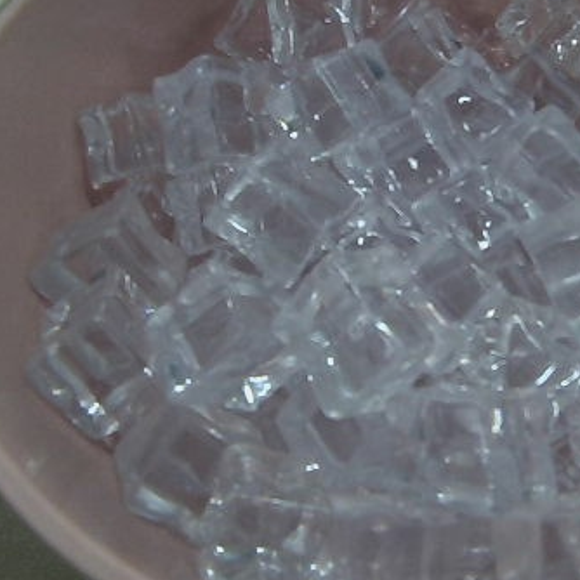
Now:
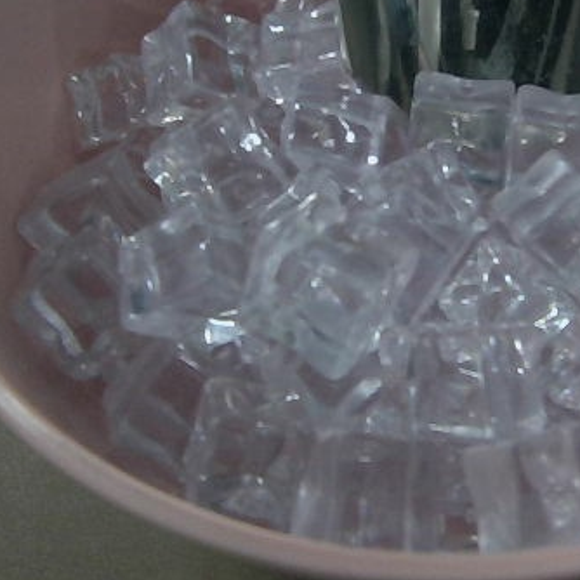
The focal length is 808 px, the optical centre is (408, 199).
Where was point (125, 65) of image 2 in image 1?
[137, 102]
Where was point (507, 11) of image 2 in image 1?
moved
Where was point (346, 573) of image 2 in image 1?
out of view
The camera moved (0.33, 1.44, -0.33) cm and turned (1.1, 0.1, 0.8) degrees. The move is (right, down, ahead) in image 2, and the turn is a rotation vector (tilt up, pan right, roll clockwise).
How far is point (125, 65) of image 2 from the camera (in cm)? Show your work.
Match in image 1: (137, 102)
Lens distortion: small
Corrected for the turn = (137, 102) rotated by (-1.1, -0.1, -0.8) degrees = (135, 121)
Disparity in y = 121 - 65 = 56 px
Pixels from centre = 121 - 199 = -78 px
Depth = (focal length * move down - pixels from centre * move ahead) / disparity = (808 * 1.44 - (-78) * (-0.33)) / 56 = (1163.52 - 25.74) / 56 = 1137.78 / 56 = 20.3 cm
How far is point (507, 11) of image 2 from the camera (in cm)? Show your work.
Match in image 1: it moved, so can't triangulate
Estimated depth: about 17.3 cm
